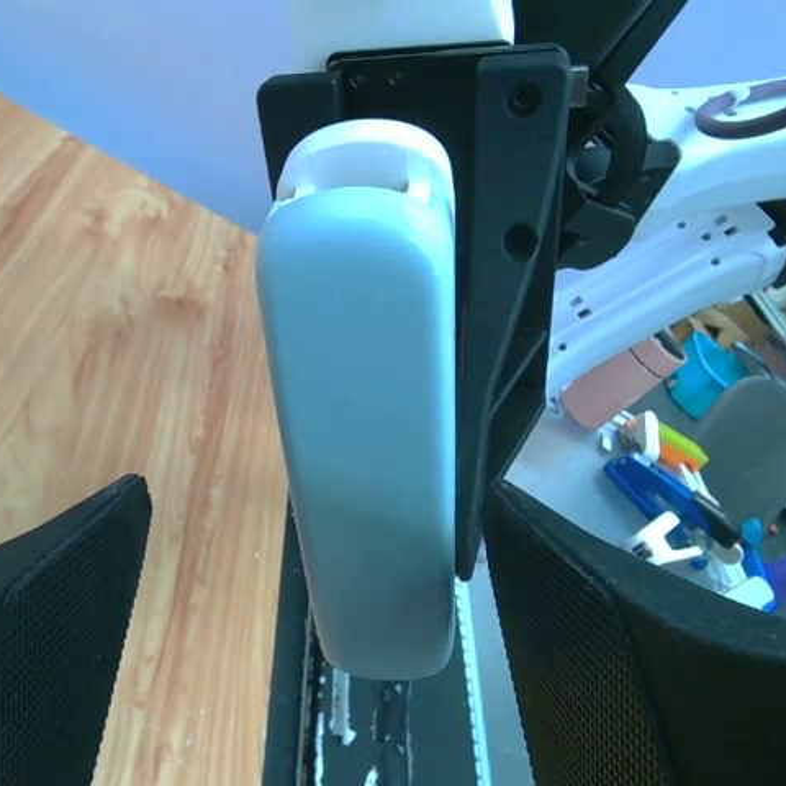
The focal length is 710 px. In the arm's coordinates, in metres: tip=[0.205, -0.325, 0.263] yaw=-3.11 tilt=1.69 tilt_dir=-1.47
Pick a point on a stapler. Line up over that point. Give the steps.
Stapler: pixel (356, 410)
Where the gripper would land: below the image
Error right in the image ≈ -0.013 m
Error up in the image ≈ -0.017 m (measured in the arm's xy plane; from this camera angle, the point appears above the landing spot)
Image right, in the arm's axes = (cos(yaw), sin(yaw)) = (cos(-3.11), sin(-3.11)) = (-1.000, -0.032)
Image up, in the arm's axes = (-sin(yaw), cos(yaw)) = (0.032, -1.000)
Move = error right · image right + error up · image up = -0.013 · (-1.000, -0.032) + (-0.017) · (0.032, -1.000) = (0.012, 0.017) m
Target = tip + move = (0.205, -0.325) + (0.012, 0.017) = (0.217, -0.308) m
Length of the move = √(0.012² + 0.017²) = 0.021 m
Lined up before moving (within 0.02 m)? 0.021 ≥ 0.02, so no
